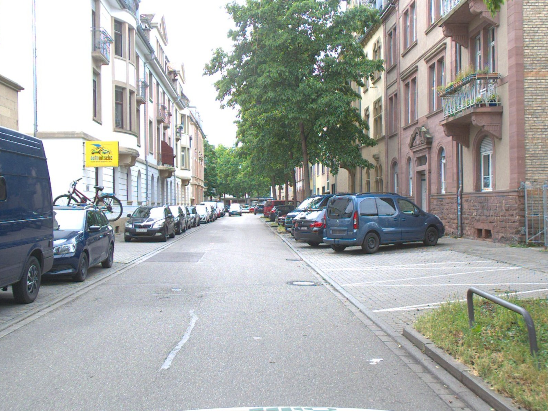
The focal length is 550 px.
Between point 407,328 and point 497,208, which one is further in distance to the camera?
point 497,208

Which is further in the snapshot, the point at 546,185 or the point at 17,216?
the point at 546,185

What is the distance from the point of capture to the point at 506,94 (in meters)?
18.0

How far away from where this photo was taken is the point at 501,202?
18.4 meters

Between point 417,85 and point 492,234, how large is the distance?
9.67 metres

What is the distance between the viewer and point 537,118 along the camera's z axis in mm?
17362

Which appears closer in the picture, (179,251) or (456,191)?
(179,251)

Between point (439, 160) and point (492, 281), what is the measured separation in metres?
14.0

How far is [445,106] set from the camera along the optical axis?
2099 centimetres

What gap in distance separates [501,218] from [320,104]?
12.8m

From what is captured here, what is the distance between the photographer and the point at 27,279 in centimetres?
842

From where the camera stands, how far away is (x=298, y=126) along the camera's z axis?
107 ft

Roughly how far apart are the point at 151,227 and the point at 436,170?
1242 cm

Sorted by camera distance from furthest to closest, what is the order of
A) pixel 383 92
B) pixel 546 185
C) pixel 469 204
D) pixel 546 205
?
pixel 383 92 > pixel 469 204 > pixel 546 185 > pixel 546 205

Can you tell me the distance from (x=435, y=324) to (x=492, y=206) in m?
13.9

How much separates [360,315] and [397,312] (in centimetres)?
58

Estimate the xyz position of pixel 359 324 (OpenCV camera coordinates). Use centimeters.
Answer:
(115, 153, 748)

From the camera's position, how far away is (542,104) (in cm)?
1733

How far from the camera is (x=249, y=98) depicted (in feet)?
103

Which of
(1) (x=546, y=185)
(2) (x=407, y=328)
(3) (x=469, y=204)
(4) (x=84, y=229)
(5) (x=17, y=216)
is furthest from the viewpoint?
(3) (x=469, y=204)

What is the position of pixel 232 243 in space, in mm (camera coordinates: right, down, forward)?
(-1806, 1564, 24038)

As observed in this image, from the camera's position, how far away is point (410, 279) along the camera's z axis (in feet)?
38.2

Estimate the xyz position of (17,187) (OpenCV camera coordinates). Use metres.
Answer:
(-3.72, -0.24, 7.97)
